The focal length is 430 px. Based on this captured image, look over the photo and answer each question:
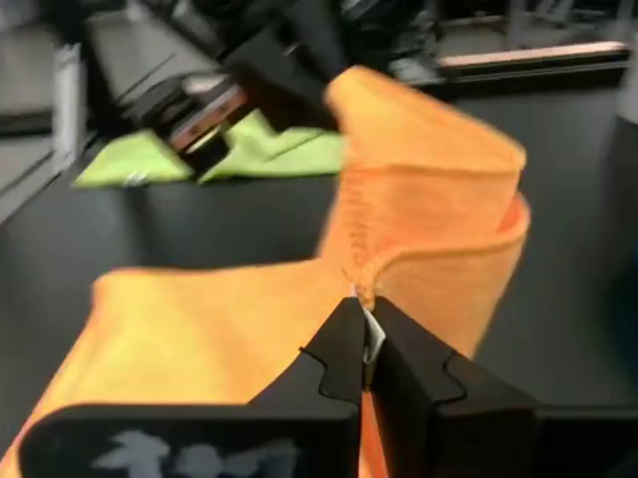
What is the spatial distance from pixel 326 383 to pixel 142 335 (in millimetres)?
208

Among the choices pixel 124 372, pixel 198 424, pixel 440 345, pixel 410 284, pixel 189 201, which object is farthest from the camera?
pixel 189 201

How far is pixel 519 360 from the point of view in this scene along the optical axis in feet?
0.74

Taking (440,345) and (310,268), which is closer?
(440,345)

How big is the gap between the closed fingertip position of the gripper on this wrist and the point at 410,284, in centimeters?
2.6

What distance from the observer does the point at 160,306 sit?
26.2cm

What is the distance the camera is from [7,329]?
0.916 feet

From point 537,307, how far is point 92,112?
0.55 metres

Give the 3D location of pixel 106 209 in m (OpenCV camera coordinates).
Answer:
(-0.195, -0.027, 0.393)

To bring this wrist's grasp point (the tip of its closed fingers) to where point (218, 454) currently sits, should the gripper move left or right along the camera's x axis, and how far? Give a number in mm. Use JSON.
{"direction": "left", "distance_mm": 19}

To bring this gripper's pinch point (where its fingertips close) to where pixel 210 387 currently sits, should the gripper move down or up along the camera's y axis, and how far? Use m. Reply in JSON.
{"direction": "down", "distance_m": 0.054}

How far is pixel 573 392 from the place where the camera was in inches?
8.14

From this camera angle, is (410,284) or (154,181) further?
(154,181)

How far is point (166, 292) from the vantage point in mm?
273

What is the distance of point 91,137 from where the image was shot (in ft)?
1.80

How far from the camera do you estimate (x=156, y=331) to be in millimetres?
243

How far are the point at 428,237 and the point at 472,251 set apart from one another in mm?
14

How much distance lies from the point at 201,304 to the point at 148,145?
0.29 meters

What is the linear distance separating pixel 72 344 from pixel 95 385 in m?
0.06

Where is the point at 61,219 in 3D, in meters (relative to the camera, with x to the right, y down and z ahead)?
(-0.232, -0.017, 0.385)

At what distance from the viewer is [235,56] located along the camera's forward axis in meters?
0.23

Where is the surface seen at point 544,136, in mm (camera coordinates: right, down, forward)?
(223, -102, 423)

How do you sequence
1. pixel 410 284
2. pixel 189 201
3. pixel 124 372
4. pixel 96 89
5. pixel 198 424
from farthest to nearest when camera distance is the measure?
pixel 96 89
pixel 189 201
pixel 124 372
pixel 410 284
pixel 198 424

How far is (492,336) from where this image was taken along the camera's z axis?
238mm

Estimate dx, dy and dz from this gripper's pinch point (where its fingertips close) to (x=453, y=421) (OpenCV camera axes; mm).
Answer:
(6, 3, -57)

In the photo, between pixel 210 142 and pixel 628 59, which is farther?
pixel 628 59

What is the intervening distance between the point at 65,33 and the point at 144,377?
0.47 metres
